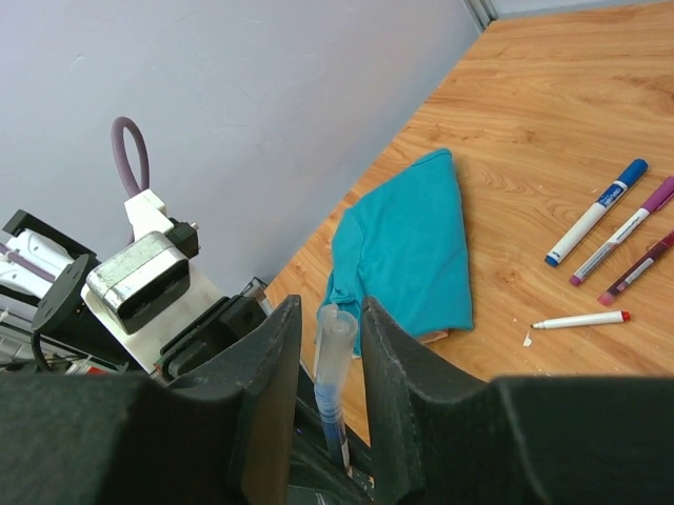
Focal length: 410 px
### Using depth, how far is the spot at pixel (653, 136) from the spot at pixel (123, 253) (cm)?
53.5 centimeters

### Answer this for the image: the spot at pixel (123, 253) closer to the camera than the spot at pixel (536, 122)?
Yes

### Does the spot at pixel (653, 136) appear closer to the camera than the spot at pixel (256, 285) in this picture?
Yes

